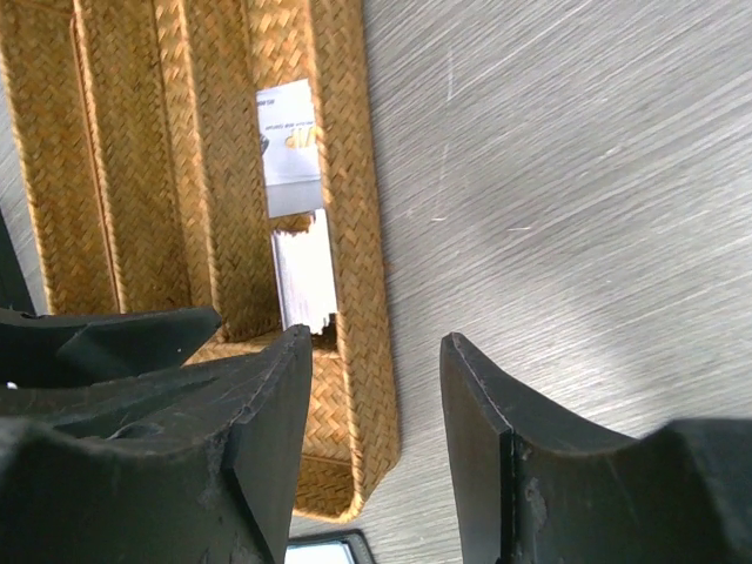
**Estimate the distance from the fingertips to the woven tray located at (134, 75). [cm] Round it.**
31

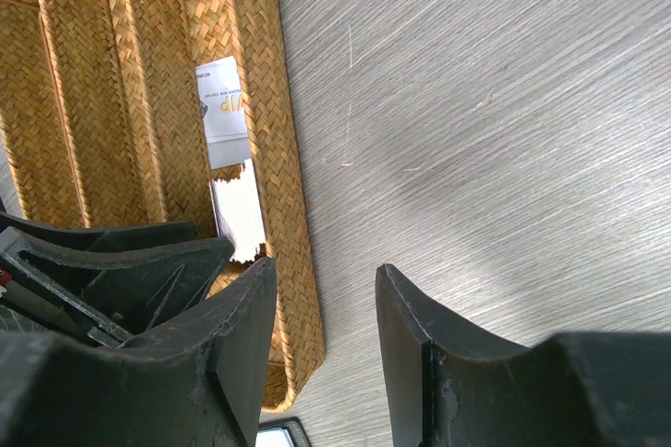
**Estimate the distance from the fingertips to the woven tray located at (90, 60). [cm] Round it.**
31

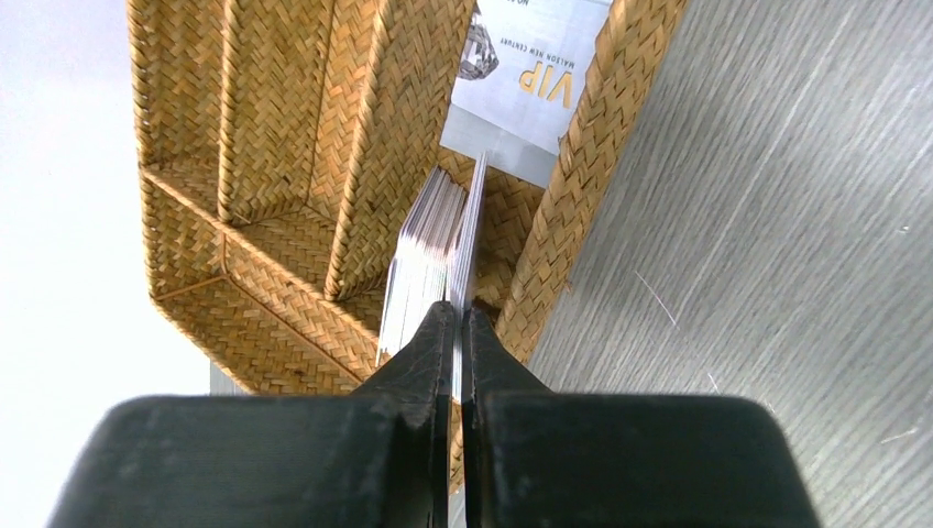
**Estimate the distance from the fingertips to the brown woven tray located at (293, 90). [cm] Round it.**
17

